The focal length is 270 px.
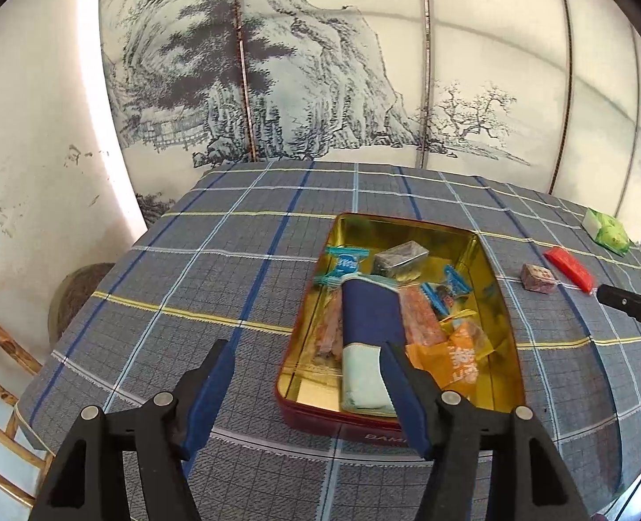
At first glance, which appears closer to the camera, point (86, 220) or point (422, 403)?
point (422, 403)

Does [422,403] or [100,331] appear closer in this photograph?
[422,403]

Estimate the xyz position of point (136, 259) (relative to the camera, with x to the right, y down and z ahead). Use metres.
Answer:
(-0.276, -0.005, 0.343)

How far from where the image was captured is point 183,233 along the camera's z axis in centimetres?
39.3

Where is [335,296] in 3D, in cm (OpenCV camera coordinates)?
(1.5, 3.4, 25.6)

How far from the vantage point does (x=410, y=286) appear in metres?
0.266

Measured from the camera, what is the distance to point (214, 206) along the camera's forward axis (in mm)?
463

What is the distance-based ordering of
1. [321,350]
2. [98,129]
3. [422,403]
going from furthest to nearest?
[98,129] → [321,350] → [422,403]

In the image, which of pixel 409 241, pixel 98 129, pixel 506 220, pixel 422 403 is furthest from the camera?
pixel 98 129

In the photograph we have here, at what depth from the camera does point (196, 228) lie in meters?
0.403

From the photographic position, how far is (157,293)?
286mm

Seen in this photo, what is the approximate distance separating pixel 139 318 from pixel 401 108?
0.749 m

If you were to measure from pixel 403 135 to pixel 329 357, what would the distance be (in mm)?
678

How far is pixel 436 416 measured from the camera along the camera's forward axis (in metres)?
0.066

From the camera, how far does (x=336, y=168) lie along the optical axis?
601 mm

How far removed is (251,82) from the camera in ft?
1.968

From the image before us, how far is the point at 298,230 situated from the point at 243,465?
1.002 ft

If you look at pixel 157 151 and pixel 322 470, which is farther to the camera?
pixel 157 151

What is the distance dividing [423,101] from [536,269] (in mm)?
561

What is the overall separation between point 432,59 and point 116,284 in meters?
0.851

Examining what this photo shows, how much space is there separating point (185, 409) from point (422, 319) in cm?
21.4

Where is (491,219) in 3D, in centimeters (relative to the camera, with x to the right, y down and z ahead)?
(31.0, -7.7, 42.2)

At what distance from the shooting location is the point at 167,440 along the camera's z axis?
0.168 ft
